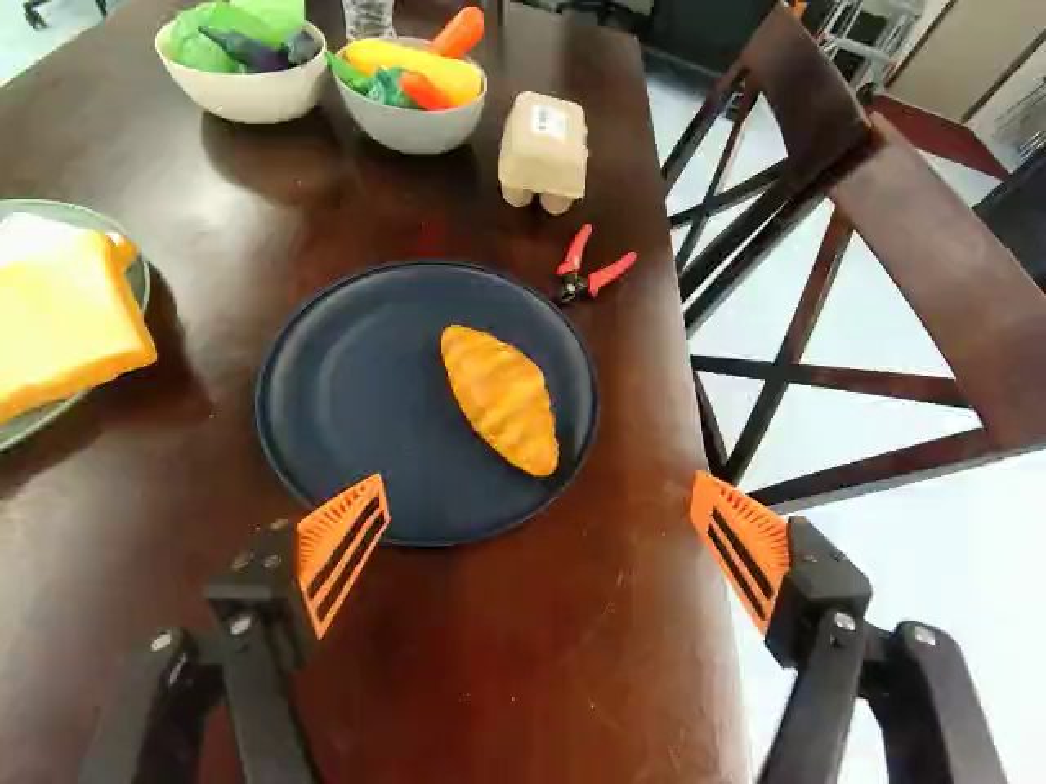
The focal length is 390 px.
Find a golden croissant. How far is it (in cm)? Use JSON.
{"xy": [500, 400], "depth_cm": 28.0}
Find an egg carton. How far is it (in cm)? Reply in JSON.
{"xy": [546, 151], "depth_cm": 40.8}
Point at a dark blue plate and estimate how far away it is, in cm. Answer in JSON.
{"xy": [353, 384], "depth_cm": 31.3}
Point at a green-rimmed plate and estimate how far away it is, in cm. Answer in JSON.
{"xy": [136, 275], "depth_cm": 30.6}
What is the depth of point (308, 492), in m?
0.26
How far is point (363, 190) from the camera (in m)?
0.43
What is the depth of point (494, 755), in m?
0.22
